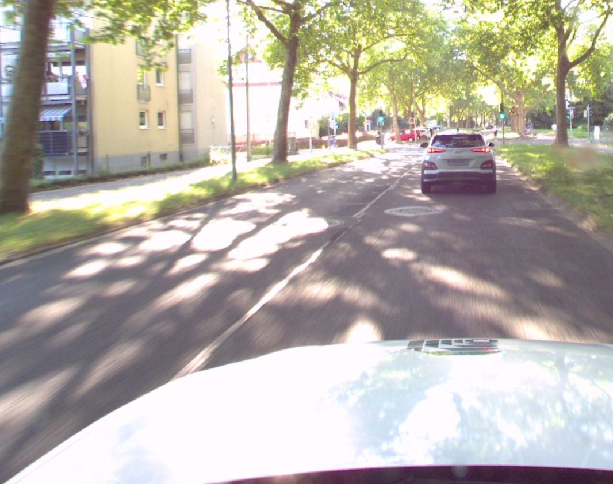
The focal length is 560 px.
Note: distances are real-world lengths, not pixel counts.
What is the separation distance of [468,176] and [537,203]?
2.09 metres

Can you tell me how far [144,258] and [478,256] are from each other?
417 centimetres

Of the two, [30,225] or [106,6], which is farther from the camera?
[106,6]

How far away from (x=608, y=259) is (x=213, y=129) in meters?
39.2

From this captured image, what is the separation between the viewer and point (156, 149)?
126 ft

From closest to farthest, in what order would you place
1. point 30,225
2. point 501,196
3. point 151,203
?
point 30,225 < point 501,196 < point 151,203

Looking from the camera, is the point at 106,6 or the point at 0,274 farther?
the point at 106,6

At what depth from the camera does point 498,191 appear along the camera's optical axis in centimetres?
1288

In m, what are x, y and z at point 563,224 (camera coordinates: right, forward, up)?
(4.00, 8.21, 0.19)

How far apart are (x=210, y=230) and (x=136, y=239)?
42.6 inches

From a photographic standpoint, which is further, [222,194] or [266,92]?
[266,92]

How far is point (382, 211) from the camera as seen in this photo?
1065 centimetres

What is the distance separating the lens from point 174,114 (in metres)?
40.3

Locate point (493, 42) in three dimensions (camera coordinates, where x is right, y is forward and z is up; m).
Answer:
(11.15, 30.83, 11.66)

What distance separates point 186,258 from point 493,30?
3304cm

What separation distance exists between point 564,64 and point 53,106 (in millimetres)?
27412

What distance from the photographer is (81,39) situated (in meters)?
16.0

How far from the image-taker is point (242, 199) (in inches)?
551

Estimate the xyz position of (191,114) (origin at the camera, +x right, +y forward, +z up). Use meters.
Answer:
(-7.54, 40.53, 8.77)

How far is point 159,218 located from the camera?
1137 centimetres

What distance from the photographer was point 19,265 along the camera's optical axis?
801 cm

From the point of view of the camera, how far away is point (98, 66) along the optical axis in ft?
107

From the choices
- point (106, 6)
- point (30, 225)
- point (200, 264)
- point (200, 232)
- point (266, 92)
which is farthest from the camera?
point (266, 92)
